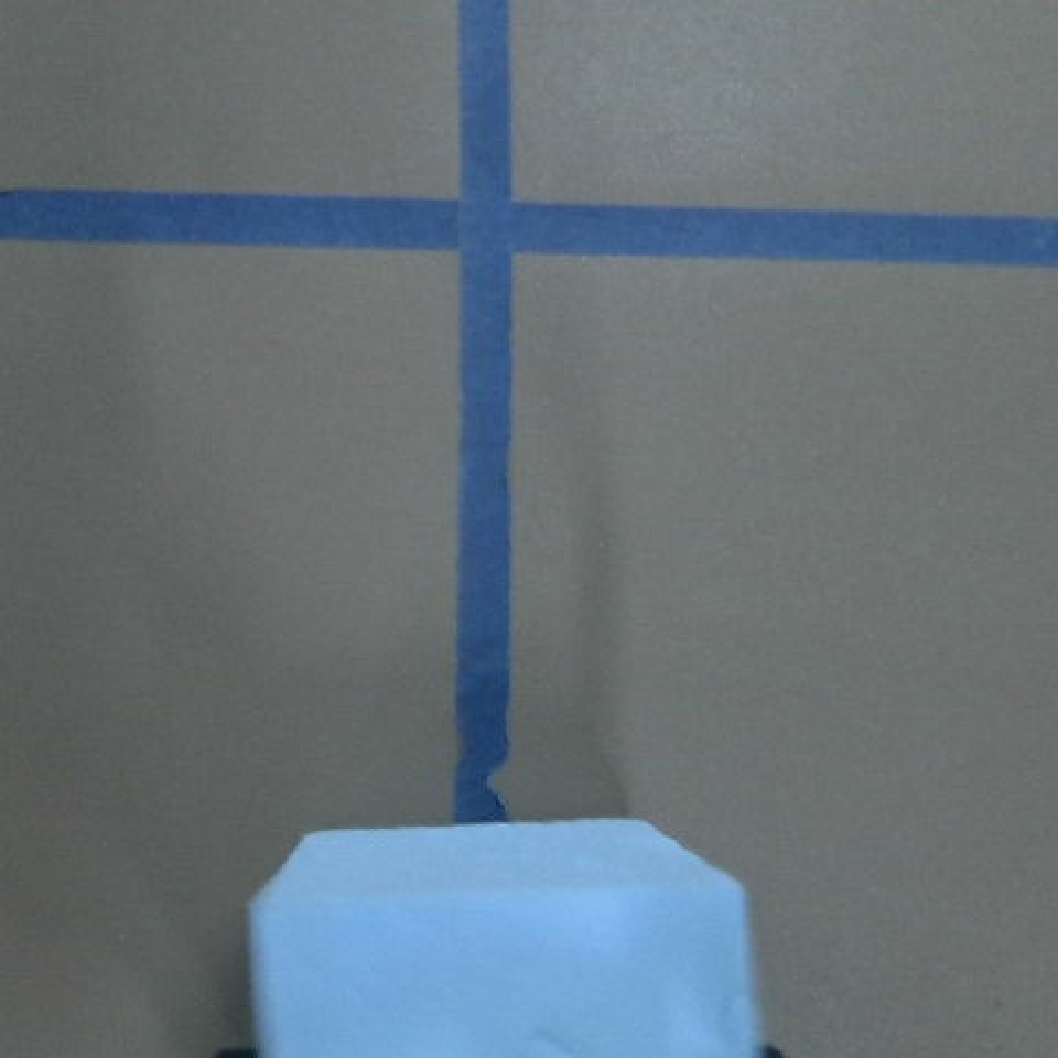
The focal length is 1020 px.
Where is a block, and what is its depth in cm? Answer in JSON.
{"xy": [587, 937], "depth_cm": 12.5}
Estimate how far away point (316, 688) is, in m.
0.186
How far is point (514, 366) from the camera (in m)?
0.192
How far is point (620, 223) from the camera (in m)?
0.196
